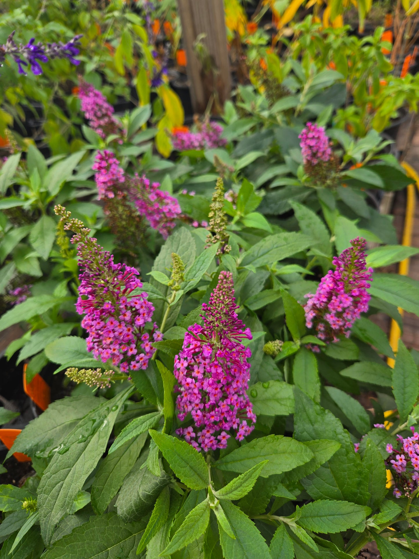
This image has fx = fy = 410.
Query: Measured side to side, is the magenta flower cluster at (214, 374) larger than 5.9 cm? Yes or no?
Result: no
Query: Compute the real length of the magenta flower cluster at (214, 374).
Result: Lengthwise, the magenta flower cluster at (214, 374) comes in at around 9.8 cm.
Query: distance from camera to the green leaf at (75, 462)?
Result: Looking through the camera, the green leaf at (75, 462) is about 24.7 cm away.
